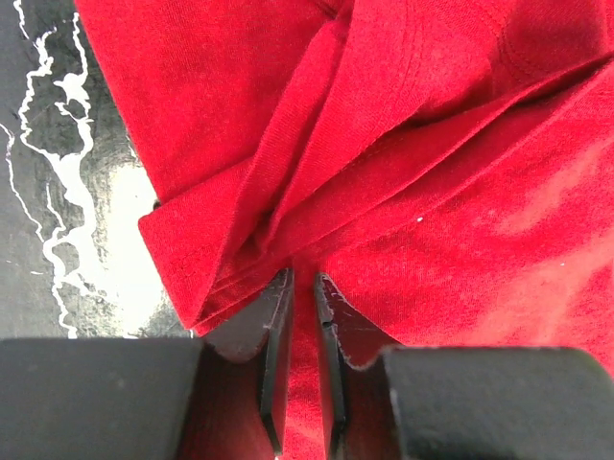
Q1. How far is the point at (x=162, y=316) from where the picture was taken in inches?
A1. 6.5

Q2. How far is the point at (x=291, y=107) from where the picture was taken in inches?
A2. 4.4

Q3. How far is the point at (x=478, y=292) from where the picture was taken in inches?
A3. 5.7

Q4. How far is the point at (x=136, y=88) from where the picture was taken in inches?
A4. 5.2

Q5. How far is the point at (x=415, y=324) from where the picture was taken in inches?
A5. 5.7

